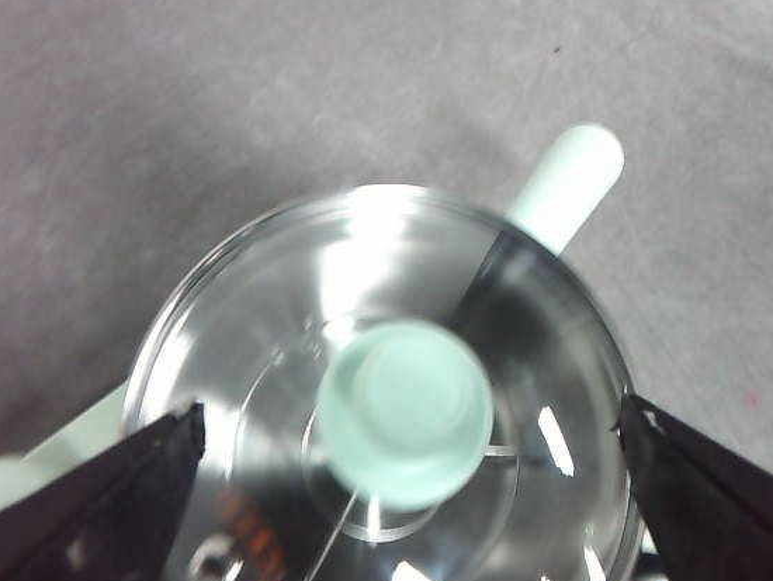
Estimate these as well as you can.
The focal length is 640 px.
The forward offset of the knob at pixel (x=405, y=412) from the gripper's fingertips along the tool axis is 2.8 centimetres.
